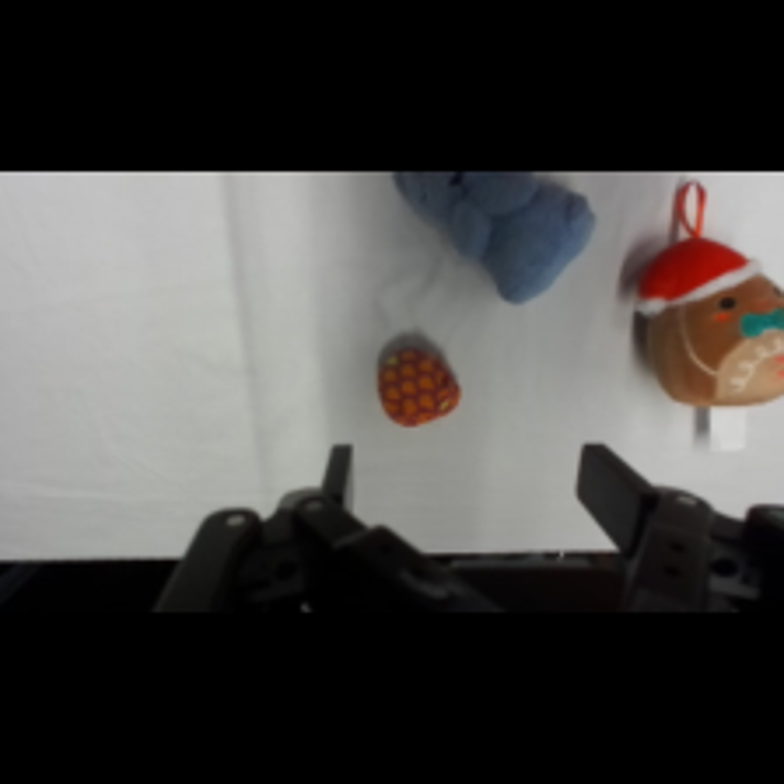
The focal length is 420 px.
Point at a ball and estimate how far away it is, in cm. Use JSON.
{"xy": [418, 383], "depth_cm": 34.0}
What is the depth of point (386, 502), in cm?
42.9
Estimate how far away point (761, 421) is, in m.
0.381
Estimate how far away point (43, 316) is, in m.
0.370
